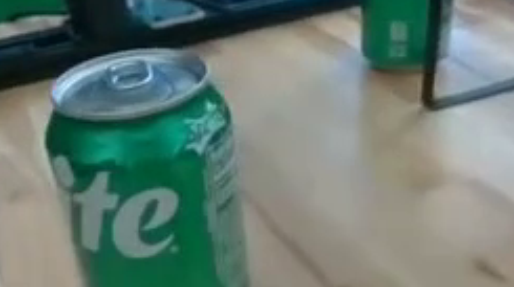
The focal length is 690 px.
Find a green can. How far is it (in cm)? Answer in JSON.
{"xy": [143, 124], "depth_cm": 21.4}
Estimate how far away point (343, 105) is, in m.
0.47
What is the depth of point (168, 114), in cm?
21.6
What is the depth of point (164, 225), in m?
0.23
